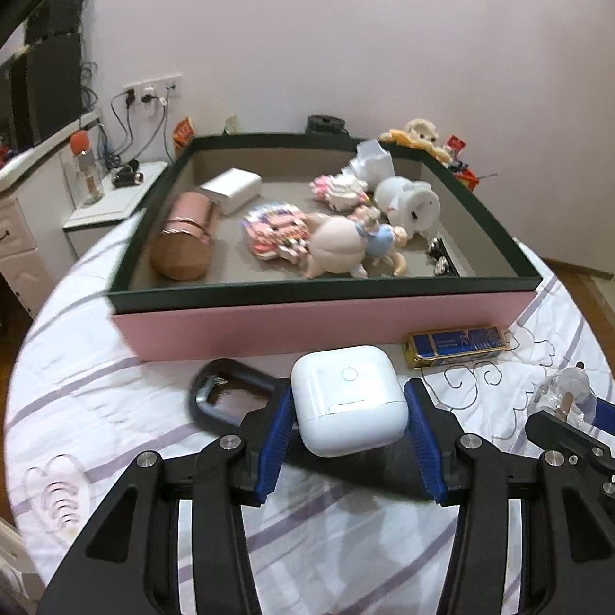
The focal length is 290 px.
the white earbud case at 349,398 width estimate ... 4.0 centimetres.
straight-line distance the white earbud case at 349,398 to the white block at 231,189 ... 22.3 centimetres.
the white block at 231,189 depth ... 23.6 centimetres.
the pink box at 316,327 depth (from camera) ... 15.8 centimetres.
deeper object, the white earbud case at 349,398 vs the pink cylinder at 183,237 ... The pink cylinder.
